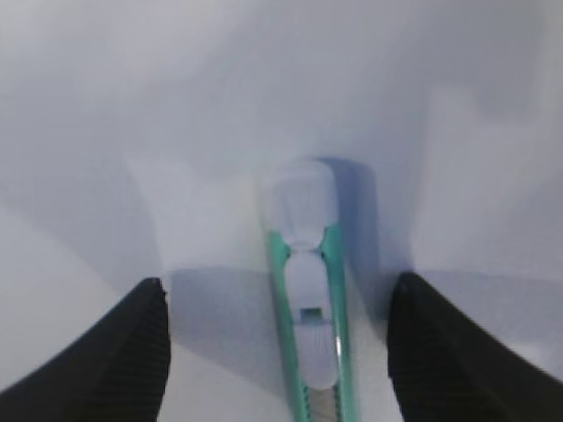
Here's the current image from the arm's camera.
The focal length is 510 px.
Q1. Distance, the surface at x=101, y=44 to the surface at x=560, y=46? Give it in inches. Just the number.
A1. 3.6

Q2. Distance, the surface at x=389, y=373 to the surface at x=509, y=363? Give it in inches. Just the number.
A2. 1.7

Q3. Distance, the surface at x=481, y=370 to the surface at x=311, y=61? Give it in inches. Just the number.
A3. 2.5

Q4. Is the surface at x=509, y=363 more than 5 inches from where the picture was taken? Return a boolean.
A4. false

